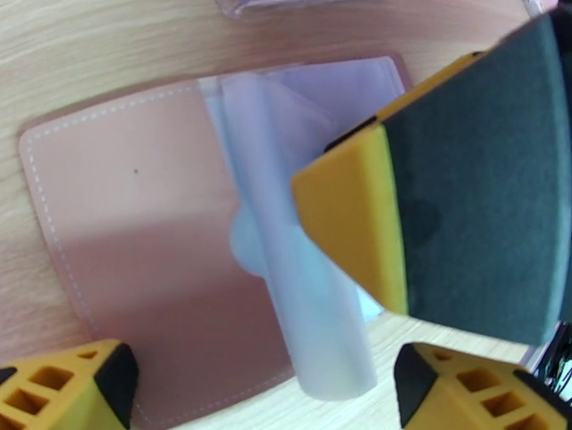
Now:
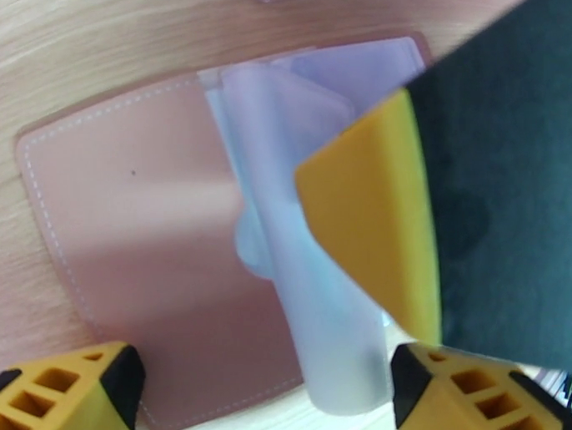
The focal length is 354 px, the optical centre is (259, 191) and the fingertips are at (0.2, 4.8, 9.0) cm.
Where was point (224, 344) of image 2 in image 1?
[214, 341]
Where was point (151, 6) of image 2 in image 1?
[127, 18]
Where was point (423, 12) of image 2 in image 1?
[394, 30]
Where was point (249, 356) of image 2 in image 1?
[238, 352]
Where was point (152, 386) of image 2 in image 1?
[145, 383]
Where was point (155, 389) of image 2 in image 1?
[149, 386]
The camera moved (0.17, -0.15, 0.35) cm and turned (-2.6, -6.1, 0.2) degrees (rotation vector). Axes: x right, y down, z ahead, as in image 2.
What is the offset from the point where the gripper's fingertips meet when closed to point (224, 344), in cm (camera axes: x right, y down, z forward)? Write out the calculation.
In image 1: (214, 341)
Lens distortion: too large to triangulate
Estimated depth ≈ 10.4 cm
Right of the camera ≈ -1.1 cm
Down from the camera ≈ 4.9 cm
From the fingertips = (right, down, depth) − fingertips = (-1.1, 4.9, 10.4) − (0.2, 4.8, 9.0) = (-1.3, 0.1, 1.4) cm
Would closing now pinch that exact spot? maybe
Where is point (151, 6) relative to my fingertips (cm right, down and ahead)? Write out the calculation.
In image 1: (127, 18)
Lens distortion: too large to triangulate
Estimated depth ≈ 9.9 cm
Right of the camera ≈ -3.6 cm
Down from the camera ≈ -6.1 cm
From the fingertips = (right, down, depth) − fingertips = (-3.6, -6.1, 9.9) − (0.2, 4.8, 9.0) = (-3.8, -10.9, 0.9) cm
Would closing now pinch that exact spot? no
